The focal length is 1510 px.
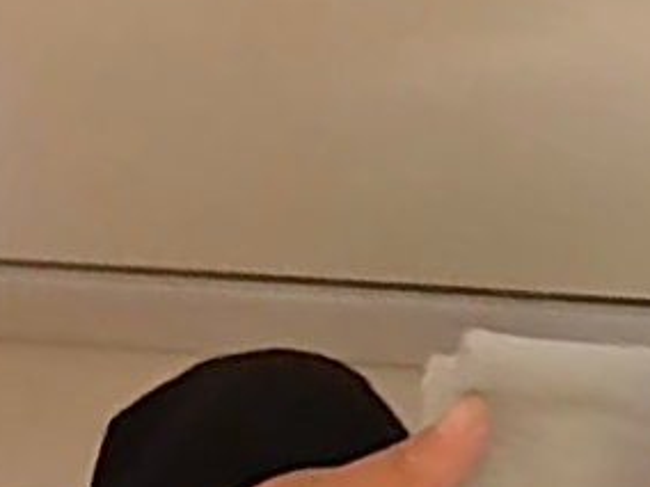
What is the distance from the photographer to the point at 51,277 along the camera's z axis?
0.902 meters

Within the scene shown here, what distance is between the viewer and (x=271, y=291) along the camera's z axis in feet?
2.821

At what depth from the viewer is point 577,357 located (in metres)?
0.441

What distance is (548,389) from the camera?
0.438 m

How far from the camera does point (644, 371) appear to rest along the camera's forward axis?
443 mm

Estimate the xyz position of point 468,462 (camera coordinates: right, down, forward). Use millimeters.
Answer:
(42, 65, 439)

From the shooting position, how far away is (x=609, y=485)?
1.440 ft

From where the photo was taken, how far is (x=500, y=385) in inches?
17.27

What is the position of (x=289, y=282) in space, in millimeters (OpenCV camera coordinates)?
(-20, 22, 858)

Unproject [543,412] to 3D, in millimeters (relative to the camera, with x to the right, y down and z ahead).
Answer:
(64, 50, 438)

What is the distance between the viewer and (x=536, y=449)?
1.432 ft

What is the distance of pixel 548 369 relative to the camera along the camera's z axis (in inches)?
17.27

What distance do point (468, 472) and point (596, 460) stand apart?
3.8cm
